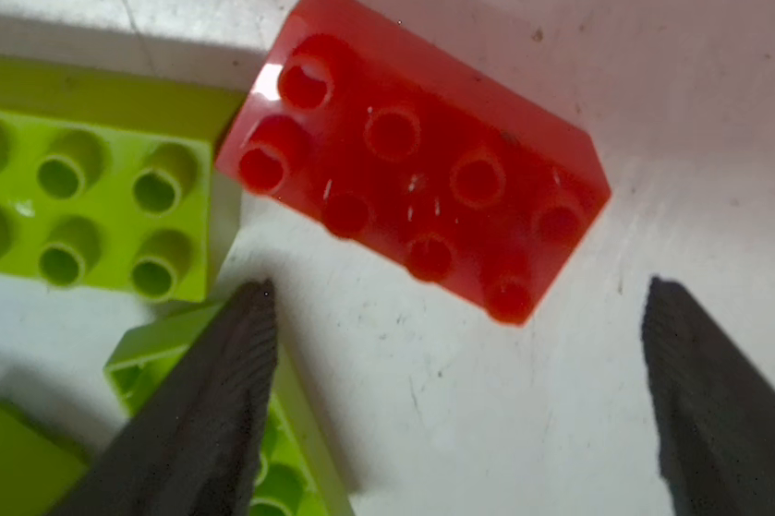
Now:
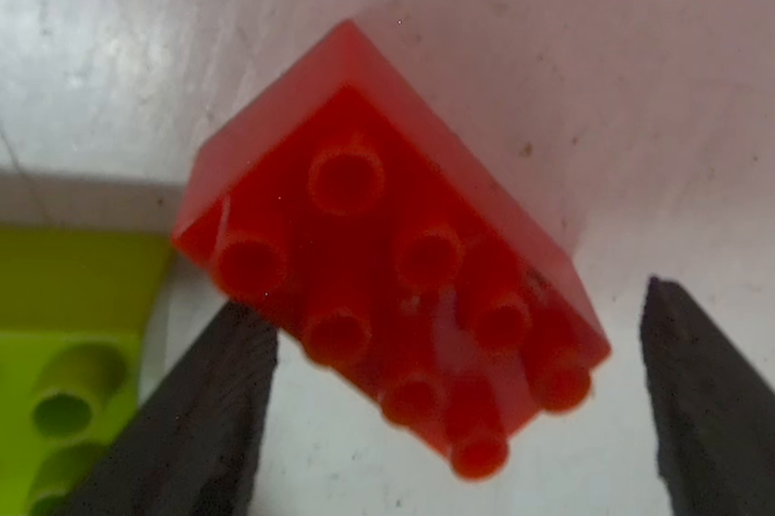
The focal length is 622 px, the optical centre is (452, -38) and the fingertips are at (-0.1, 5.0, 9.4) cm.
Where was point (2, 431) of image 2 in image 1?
[115, 213]
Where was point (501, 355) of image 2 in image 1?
[502, 213]
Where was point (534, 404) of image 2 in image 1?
[536, 244]
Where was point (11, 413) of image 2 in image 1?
[120, 189]
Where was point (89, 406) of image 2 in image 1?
[173, 189]
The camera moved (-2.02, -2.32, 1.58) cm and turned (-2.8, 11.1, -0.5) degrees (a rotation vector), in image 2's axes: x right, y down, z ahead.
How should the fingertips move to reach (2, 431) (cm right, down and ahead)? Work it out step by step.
Match in image 1: (115, 213)
Lens distortion: small
Without the rotation = (115, 213) rotated by (2.8, -11.1, 0.5) degrees = (-55, 206)
Disparity in y = 206 - 431 = -225 px
Pixels from centre = 206 - (-38) = 244 px
Depth = (focal length * move down - pixels from centre * move ahead) / disparity = (622 * (-2.32) - 244 * 1.58) / (-225) = (-1443.04 - 385.52) / (-225) = -1828.56 / (-225) = 8.1 cm
Right of the camera: about -5.9 cm
Down from the camera: about 5.8 cm
Offset = (right, down, depth) - fingertips = (-5.9, 5.8, 8.1) - (-0.1, 5.0, 9.4) = (-5.8, 0.8, -1.3) cm
Between the fingers? no
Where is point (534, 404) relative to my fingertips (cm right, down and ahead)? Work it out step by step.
Match in image 1: (536, 244)
Lens distortion: small
Without the rotation = (536, 244) rotated by (2.8, -11.1, 0.5) degrees = (412, 206)
Disparity in y = 206 - 404 = -198 px
Pixels from centre = 206 - (-38) = 244 px
Depth = (focal length * move down - pixels from centre * move ahead) / disparity = (622 * (-2.32) - 244 * 1.58) / (-198) = (-1443.04 - 385.52) / (-198) = -1828.56 / (-198) = 9.2 cm
Right of the camera: about 1.2 cm
Down from the camera: about 6.2 cm
Offset = (right, down, depth) - fingertips = (1.2, 6.2, 9.2) - (-0.1, 5.0, 9.4) = (1.3, 1.2, -0.2) cm
Between the fingers? yes
